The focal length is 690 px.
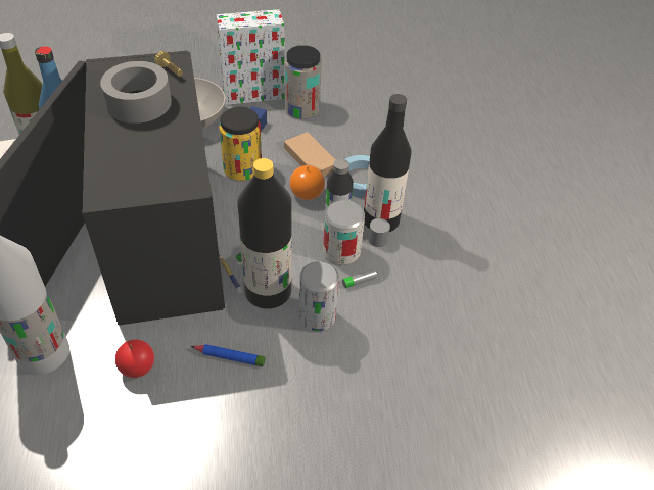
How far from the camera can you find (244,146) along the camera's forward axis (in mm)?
1406

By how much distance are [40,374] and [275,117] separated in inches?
31.34

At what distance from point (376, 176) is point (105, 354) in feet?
1.91

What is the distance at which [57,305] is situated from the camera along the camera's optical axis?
4.075 feet

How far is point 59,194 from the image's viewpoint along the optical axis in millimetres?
1258

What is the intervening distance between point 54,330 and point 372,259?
0.59 metres

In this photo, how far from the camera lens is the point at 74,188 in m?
1.31

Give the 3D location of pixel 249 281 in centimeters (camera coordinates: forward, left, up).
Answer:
(121.4, 13.6, -6.4)

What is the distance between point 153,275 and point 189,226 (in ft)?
0.42

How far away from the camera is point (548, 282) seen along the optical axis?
132.7 cm

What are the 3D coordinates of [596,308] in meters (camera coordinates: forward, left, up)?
(1.288, -0.499, -0.118)

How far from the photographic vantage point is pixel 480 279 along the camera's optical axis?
1.32 meters

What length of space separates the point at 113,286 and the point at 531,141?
100.3 cm

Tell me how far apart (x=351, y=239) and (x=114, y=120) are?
46.5 centimetres

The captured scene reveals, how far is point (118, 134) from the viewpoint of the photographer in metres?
1.13

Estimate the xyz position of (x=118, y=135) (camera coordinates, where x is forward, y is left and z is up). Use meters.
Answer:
(1.128, 0.345, 0.181)

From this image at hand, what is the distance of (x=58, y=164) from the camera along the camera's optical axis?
4.055ft

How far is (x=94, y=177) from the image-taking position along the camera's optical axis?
3.477 feet
